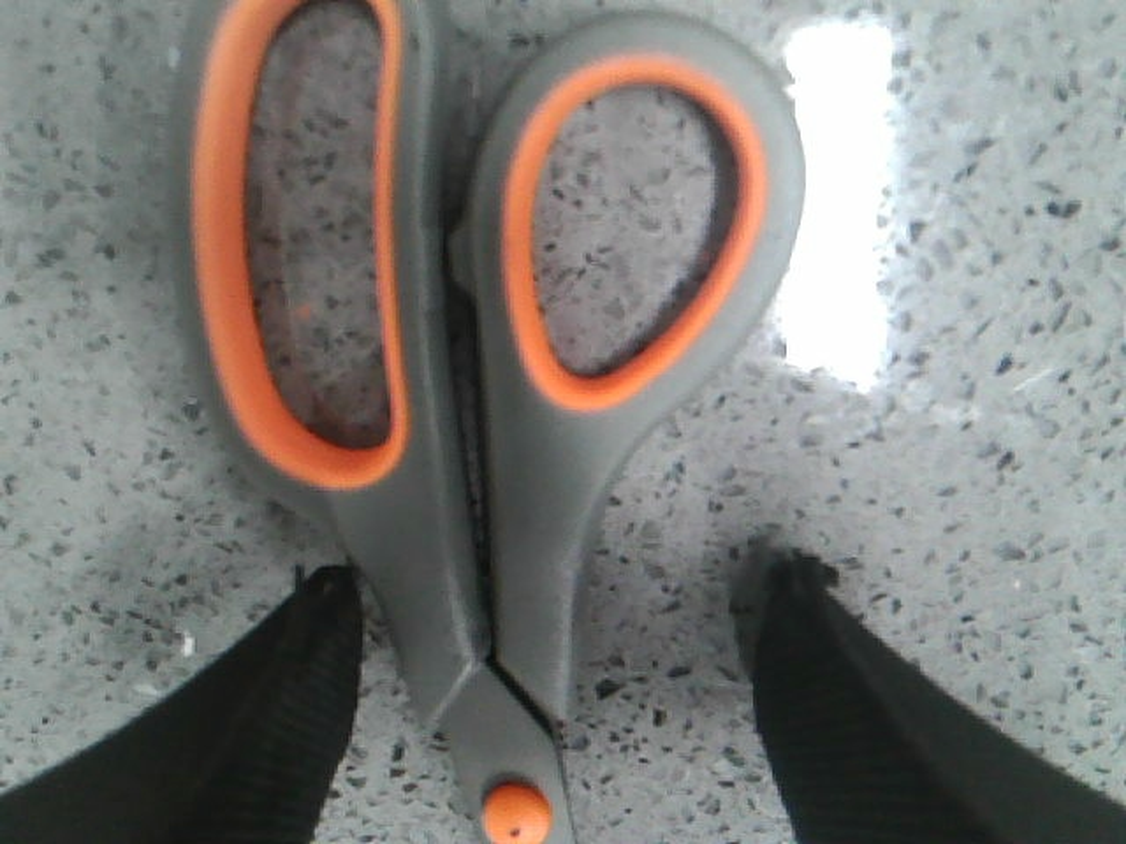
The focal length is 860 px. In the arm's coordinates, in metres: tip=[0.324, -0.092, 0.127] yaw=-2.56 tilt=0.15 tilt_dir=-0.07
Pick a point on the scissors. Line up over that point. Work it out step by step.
Scissors: pixel (486, 660)
Spot straight below the gripper: (564, 619)
Offset right in the picture ≈ -0.011 m
Offset up in the picture ≈ -0.008 m
Picture right, in the arm's axes = (cos(yaw), sin(yaw)) = (cos(-2.56), sin(-2.56)) = (-0.836, -0.549)
Picture up, in the arm's axes = (-sin(yaw), cos(yaw)) = (0.549, -0.836)
Move = offset right · picture right + offset up · picture up = -0.011 · (-0.836, -0.549) + (-0.008) · (0.549, -0.836) = (0.005, 0.013) m
Target = tip + move = (0.324, -0.092) + (0.005, 0.013) = (0.329, -0.079) m
Length of the move = √(0.005² + 0.013²) = 0.014 m
Lined up to begin with (within 0.02 m)? 0.014 < 0.02, so yes
